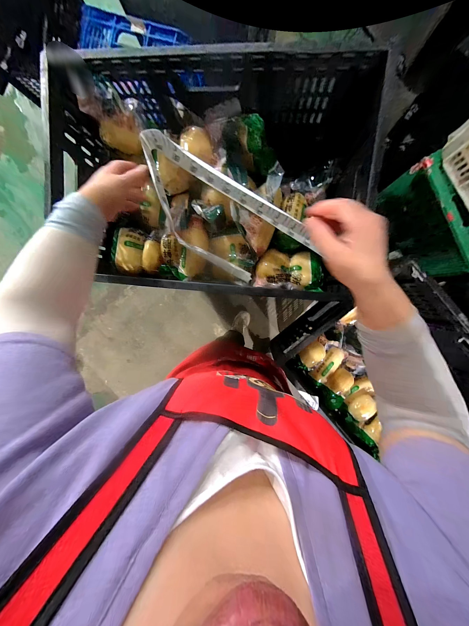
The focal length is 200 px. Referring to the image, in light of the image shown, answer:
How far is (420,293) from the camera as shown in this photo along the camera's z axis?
50.4 centimetres

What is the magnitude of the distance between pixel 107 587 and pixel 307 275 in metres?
0.493

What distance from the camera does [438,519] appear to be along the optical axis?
180 millimetres

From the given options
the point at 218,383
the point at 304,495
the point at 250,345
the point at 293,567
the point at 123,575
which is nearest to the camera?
the point at 123,575

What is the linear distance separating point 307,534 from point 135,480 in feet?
0.476

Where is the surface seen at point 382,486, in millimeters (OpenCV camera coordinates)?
(159, 186, 217)

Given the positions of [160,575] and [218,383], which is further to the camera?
[218,383]

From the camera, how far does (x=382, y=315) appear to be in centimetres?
24.6

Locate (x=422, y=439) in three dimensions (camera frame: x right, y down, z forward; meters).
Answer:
(0.213, 0.144, 0.230)

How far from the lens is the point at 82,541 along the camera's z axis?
12.7 centimetres

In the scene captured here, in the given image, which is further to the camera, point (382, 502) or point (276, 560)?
point (382, 502)

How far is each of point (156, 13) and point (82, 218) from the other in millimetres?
1033

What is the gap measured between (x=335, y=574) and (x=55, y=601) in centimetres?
17.8

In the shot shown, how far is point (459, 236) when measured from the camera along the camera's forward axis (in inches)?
26.19

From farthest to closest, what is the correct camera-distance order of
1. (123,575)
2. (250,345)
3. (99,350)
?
(99,350) → (250,345) → (123,575)

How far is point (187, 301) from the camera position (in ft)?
4.567

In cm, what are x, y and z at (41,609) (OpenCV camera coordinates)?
(-10.1, 15.5, 10.6)

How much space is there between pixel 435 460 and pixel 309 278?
34.6 centimetres

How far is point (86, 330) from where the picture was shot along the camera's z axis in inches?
56.05

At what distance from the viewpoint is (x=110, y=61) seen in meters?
0.367

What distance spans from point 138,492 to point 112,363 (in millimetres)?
1571

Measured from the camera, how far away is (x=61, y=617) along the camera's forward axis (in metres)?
0.105

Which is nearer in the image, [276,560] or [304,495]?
[276,560]
